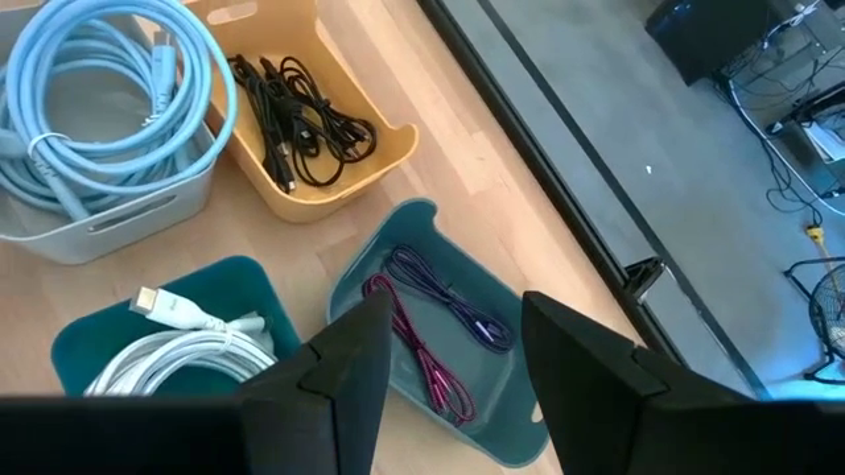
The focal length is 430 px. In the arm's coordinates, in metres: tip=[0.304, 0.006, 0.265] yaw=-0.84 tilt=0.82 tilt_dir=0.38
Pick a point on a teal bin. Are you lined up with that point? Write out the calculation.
Teal bin: pixel (93, 346)
Where the gripper would land if lowered straight down: (313, 382)
Error right in the image ≈ -0.144 m
Error up in the image ≈ 0.013 m
Image right, in the arm's axes = (cos(yaw), sin(yaw)) = (cos(-0.84), sin(-0.84)) = (0.667, -0.745)
Image up, in the arm's axes = (-sin(yaw), cos(yaw)) = (0.745, 0.667)
Move = error right × image right + error up × image up = -0.144 × (0.667, -0.745) + 0.013 × (0.745, 0.667) = (-0.086, 0.116) m
New position = tip + move = (0.304, 0.006) + (-0.086, 0.116) = (0.218, 0.122) m
Length of the move = √((-0.086)² + 0.116²) = 0.144 m
Lined up (within 0.02 m)? 0.144 ≥ 0.02, so no
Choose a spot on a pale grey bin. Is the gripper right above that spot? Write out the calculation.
Pale grey bin: pixel (119, 218)
Where the gripper would land if lowered straight down: (313, 382)
Error right in the image ≈ -0.151 m
Error up in the image ≈ 0.099 m
Image right, in the arm's axes = (cos(yaw), sin(yaw)) = (cos(-0.84), sin(-0.84)) = (0.667, -0.745)
Image up, in the arm's axes = (-sin(yaw), cos(yaw)) = (0.745, 0.667)
Move = error right × image right + error up × image up = -0.151 × (0.667, -0.745) + 0.099 × (0.745, 0.667) = (-0.027, 0.179) m
New position = tip + move = (0.304, 0.006) + (-0.027, 0.179) = (0.277, 0.185) m
Length of the move = √((-0.027)² + 0.179²) = 0.181 m
Lined up (within 0.02 m)? 0.181 ≥ 0.02, so no
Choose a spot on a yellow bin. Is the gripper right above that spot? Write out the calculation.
Yellow bin: pixel (351, 170)
Where the gripper would land if lowered straight down: (313, 382)
Error right in the image ≈ 0.016 m
Error up in the image ≈ 0.203 m
Image right, in the arm's axes = (cos(yaw), sin(yaw)) = (cos(-0.84), sin(-0.84)) = (0.667, -0.745)
Image up, in the arm's axes = (-sin(yaw), cos(yaw)) = (0.745, 0.667)
Move = error right × image right + error up × image up = 0.016 × (0.667, -0.745) + 0.203 × (0.745, 0.667) = (0.162, 0.123) m
New position = tip + move = (0.304, 0.006) + (0.162, 0.123) = (0.466, 0.129) m
Length of the move = √(0.162² + 0.123²) = 0.203 m
Lined up (within 0.02 m)? 0.203 ≥ 0.02, so no
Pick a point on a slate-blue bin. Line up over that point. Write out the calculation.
Slate-blue bin: pixel (508, 429)
Where the gripper would land if lowered straight down: (313, 382)
Error right in the image ≈ 0.164 m
Error up in the image ≈ -0.036 m
Image right, in the arm's axes = (cos(yaw), sin(yaw)) = (cos(-0.84), sin(-0.84)) = (0.667, -0.745)
Image up, in the arm's axes = (-sin(yaw), cos(yaw)) = (0.745, 0.667)
Move = error right × image right + error up × image up = 0.164 × (0.667, -0.745) + (-0.036) × (0.745, 0.667) = (0.083, -0.146) m
New position = tip + move = (0.304, 0.006) + (0.083, -0.146) = (0.387, -0.140) m
Length of the move = √(0.083² + (-0.146)²) = 0.168 m
Lined up to begin with (within 0.02 m)? 0.168 ≥ 0.02, so no
